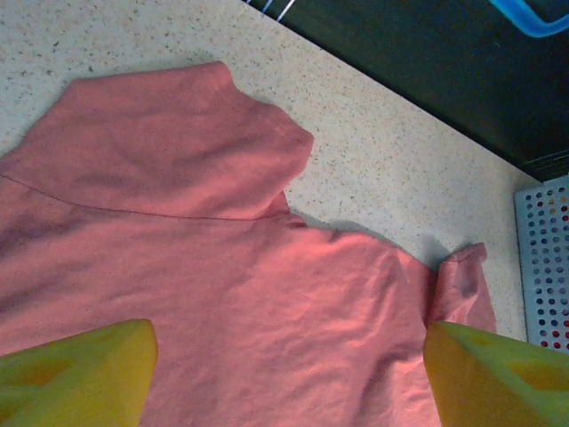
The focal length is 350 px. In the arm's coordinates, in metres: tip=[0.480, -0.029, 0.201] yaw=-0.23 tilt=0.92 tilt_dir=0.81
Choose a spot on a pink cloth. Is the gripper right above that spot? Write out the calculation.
Pink cloth: at (145, 208)
Where the gripper would land: (145, 322)
Error right in the picture ≈ -0.010 m
Error up in the picture ≈ 0.082 m
Picture right, in the arm's axes = (cos(yaw), sin(yaw)) = (cos(-0.23), sin(-0.23)) = (0.974, -0.228)
Picture up, in the arm's axes = (-sin(yaw), cos(yaw)) = (0.228, 0.974)
Move = error right · picture right + error up · picture up = -0.010 · (0.974, -0.228) + 0.082 · (0.228, 0.974) = (0.009, 0.082) m
New position = tip + move = (0.480, -0.029) + (0.009, 0.082) = (0.489, 0.053) m
Length of the move = √(0.009² + 0.082²) = 0.082 m
Lined up (within 0.02 m)? 0.082 ≥ 0.02, so no
